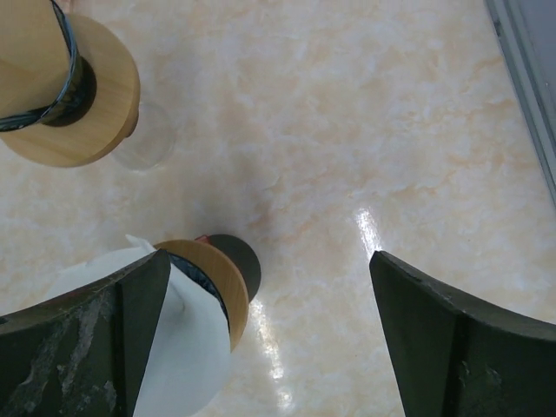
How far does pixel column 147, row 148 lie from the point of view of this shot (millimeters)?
403
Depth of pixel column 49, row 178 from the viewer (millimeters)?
409
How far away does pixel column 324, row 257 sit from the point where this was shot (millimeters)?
387
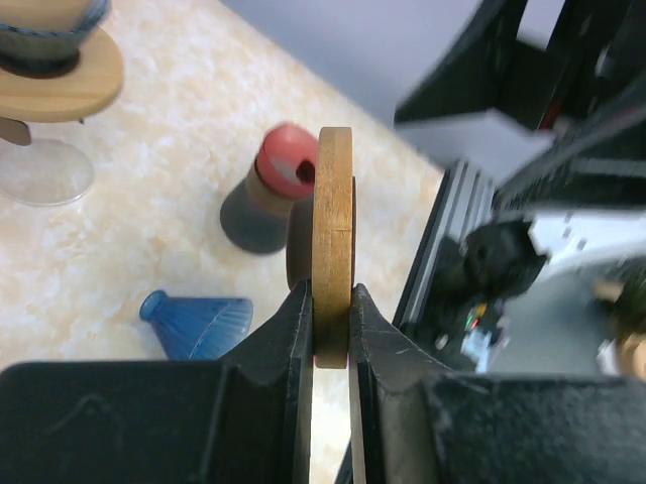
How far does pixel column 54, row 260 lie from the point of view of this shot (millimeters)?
355
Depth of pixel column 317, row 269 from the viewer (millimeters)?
119
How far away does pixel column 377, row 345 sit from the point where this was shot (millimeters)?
87
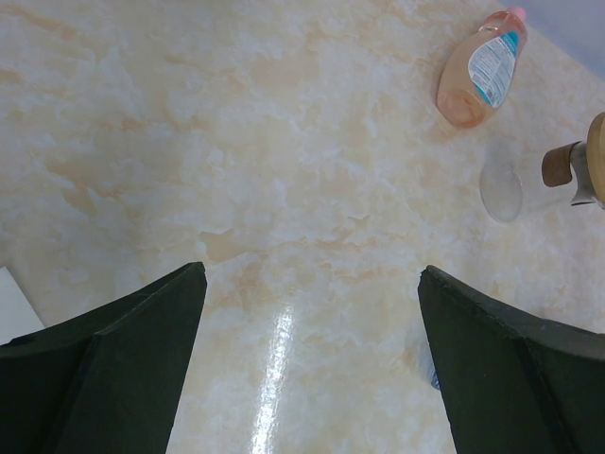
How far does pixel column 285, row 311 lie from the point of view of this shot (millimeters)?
340
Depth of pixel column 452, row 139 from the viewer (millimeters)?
465
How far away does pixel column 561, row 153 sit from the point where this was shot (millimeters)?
399
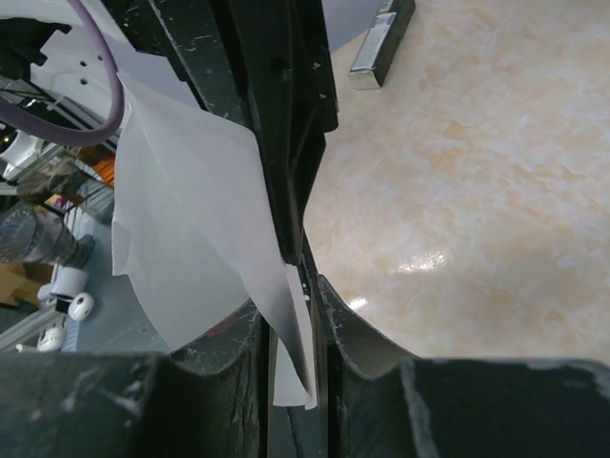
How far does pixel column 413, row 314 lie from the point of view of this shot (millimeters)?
409
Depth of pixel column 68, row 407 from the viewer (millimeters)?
31
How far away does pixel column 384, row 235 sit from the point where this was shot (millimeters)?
472
